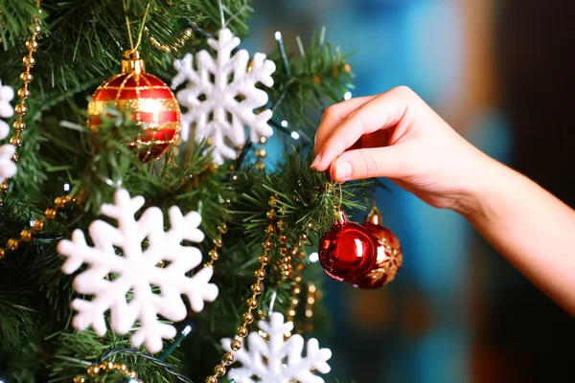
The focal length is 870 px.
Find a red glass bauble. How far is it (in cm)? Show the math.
Pixel: (142, 106)
Edges: (116, 75), (170, 146)
Size in the image = √((170 - 116)² + (146 - 75)²) = 89 px
True size ≈ 6.1 cm
Depth = focal length · true size / size in the image = 870 · 6.1 / 89 = 59.6 cm
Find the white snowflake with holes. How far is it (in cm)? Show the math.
Pixel: (138, 272)
Edges: (73, 324), (199, 218)
Size in the image = √((199 - 73)² + (324 - 218)²) = 165 px
True size ≈ 10.0 cm
Depth = focal length · true size / size in the image = 870 · 10.0 / 165 = 52.7 cm
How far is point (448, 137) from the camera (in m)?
0.76
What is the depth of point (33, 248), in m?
0.65
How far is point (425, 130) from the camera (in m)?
0.74
